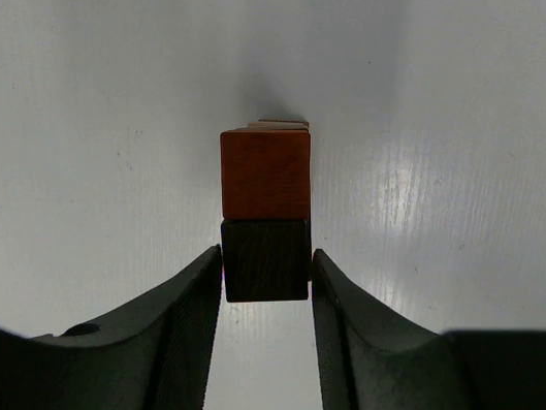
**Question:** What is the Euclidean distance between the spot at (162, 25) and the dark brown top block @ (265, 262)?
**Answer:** 0.169 metres.

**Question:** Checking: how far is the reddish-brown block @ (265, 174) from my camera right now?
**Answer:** 0.136 metres.

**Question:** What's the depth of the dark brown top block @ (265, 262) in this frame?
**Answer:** 0.143 metres.

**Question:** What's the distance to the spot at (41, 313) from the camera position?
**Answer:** 0.286 metres.

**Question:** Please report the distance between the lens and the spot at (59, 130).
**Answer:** 0.254 metres.

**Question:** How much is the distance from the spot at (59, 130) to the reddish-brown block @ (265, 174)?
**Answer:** 0.180 metres.

